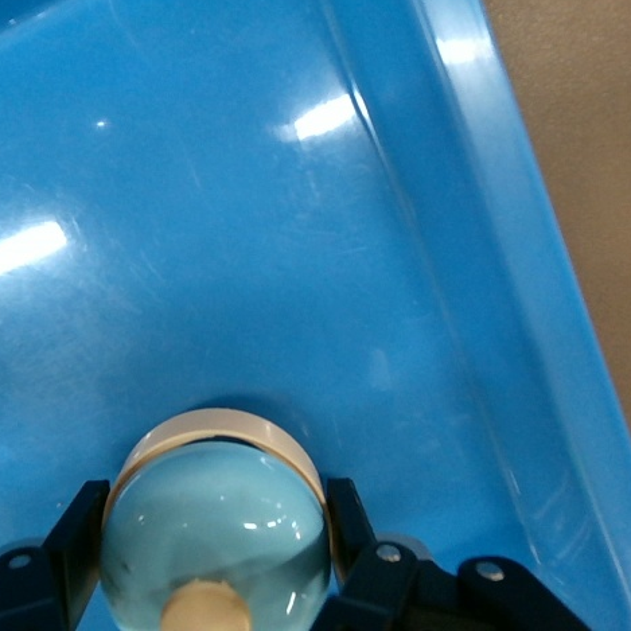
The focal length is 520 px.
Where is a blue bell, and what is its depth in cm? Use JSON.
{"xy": [217, 525], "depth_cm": 11.6}
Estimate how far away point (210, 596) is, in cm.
11.0
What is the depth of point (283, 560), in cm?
11.7
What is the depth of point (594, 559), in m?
0.137
